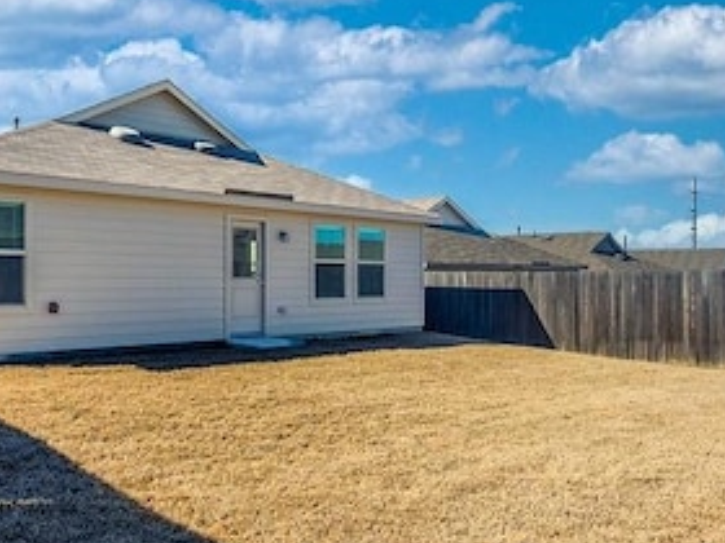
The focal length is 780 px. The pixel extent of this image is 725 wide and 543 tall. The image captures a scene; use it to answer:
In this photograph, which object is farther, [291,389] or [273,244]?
[273,244]

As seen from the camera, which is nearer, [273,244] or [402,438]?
[402,438]

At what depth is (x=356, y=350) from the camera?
1269cm

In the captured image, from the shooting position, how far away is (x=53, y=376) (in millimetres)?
8663

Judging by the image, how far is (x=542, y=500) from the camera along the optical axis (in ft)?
16.1

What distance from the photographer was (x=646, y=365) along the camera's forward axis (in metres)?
13.5

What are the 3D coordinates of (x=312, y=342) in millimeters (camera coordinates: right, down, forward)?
(-935, 1228, 13402)

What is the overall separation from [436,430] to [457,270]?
18.7m

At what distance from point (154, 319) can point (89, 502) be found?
7.35m

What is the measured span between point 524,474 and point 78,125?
34.7 feet

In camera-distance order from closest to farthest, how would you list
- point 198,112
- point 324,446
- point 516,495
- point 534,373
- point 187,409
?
point 516,495
point 324,446
point 187,409
point 534,373
point 198,112

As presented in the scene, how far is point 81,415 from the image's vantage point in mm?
6646

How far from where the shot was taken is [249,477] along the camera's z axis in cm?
503

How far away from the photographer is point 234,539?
386cm

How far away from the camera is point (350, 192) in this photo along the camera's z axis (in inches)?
621

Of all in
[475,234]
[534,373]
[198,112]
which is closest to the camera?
[534,373]

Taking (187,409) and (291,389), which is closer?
(187,409)

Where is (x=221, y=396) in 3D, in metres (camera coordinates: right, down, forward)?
(-1.49, 1.30, 7.89)

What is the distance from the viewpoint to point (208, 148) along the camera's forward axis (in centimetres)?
1487

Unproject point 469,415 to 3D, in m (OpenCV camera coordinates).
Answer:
(0.97, 1.37, 7.69)

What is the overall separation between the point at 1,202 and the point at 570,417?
7.25 m

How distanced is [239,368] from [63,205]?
332 cm

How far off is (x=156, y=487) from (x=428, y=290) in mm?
13879
